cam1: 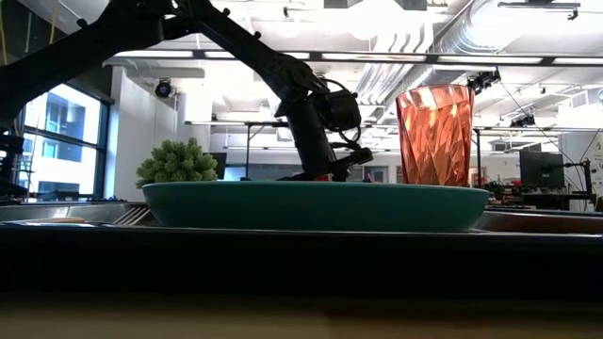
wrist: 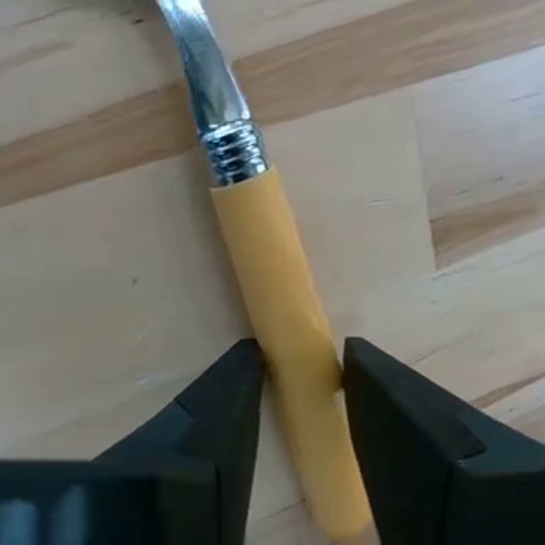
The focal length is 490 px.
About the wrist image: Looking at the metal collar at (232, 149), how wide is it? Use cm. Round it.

1 cm

